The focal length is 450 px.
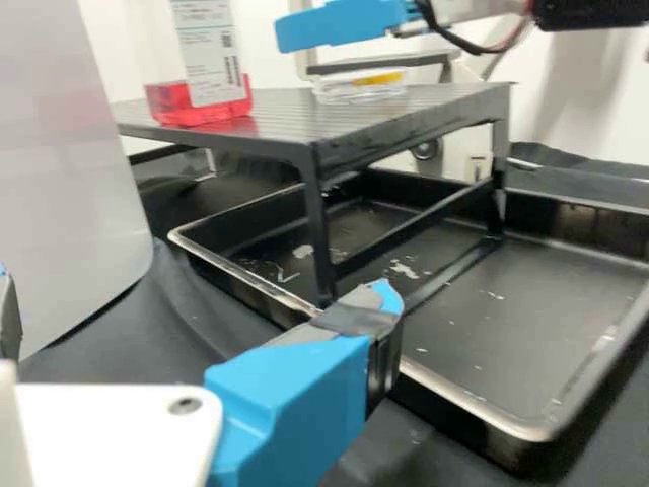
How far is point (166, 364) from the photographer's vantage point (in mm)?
335

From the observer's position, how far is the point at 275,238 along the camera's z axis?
1.723ft

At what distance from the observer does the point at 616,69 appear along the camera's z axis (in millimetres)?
606

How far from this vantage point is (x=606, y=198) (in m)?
0.511

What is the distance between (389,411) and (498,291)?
161 mm

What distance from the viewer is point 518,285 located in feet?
1.249

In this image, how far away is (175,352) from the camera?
34.6 cm

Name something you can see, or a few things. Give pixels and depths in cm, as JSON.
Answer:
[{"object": "shallow black tray", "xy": [254, 288], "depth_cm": 35.2}]

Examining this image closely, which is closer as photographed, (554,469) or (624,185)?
(554,469)

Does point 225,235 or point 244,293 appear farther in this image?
point 225,235

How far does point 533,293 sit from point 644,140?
39.7cm

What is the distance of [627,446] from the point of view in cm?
23.6

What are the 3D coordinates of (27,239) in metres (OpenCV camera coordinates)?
(-0.225, -0.004, 0.351)

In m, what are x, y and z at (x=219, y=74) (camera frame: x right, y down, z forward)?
(-0.084, -0.139, 0.372)

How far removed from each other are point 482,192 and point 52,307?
38.0 centimetres

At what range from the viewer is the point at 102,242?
40.7cm

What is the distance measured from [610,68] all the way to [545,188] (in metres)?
0.204

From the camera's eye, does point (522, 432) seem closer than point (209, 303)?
Yes
